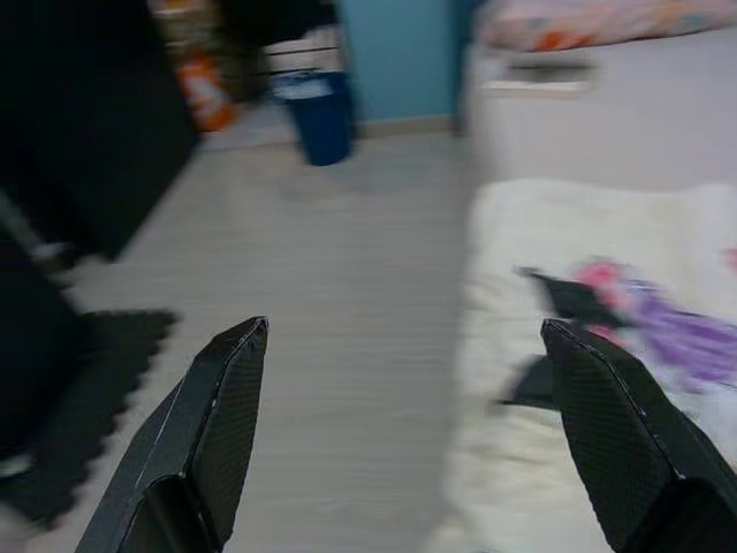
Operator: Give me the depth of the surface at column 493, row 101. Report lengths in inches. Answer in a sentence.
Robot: Its depth is about 35.5 in.
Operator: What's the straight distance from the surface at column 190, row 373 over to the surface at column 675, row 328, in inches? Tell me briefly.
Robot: Best guess: 18.8 in.
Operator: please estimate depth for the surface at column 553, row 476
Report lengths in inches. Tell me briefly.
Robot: Approximately 14.0 in.
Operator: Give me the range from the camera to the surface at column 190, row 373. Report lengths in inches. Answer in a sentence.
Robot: The camera is 3.2 in from the surface at column 190, row 373.
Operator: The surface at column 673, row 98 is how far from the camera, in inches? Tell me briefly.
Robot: Around 33.3 in.
